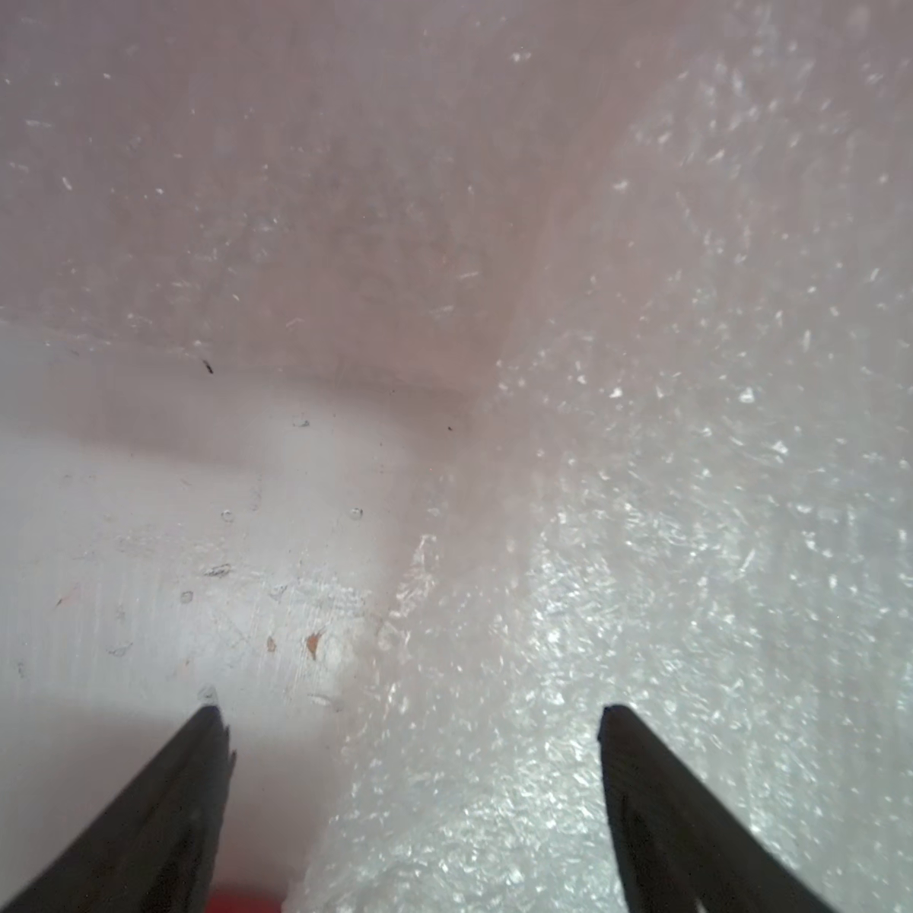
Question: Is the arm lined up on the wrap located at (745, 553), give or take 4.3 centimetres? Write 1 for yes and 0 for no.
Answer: 0

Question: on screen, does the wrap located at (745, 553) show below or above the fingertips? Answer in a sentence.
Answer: The wrap located at (745, 553) appears above the fingertips in the image.

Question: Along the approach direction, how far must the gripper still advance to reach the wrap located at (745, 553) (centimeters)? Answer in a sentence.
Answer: The wrap located at (745, 553) lies ahead of the gripper tips, along the gripper axis, by 6.2 centimetres.

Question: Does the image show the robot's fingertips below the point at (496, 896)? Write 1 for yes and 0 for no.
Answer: 0.

